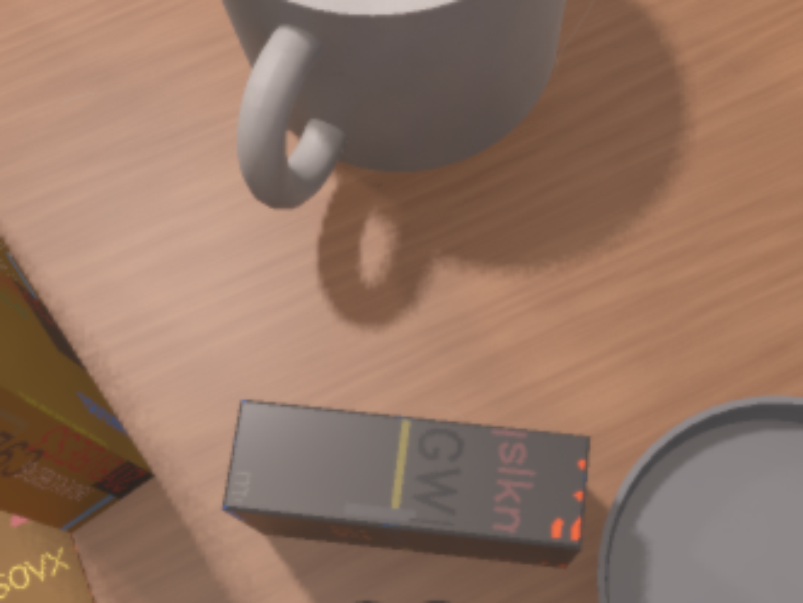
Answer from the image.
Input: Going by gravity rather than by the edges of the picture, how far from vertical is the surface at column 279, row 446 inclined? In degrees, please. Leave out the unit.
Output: 90
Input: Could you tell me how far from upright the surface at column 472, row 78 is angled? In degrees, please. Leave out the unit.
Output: 1
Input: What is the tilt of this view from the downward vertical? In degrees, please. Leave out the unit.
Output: 20
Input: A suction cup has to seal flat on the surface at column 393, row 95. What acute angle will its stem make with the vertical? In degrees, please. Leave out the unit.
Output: 89
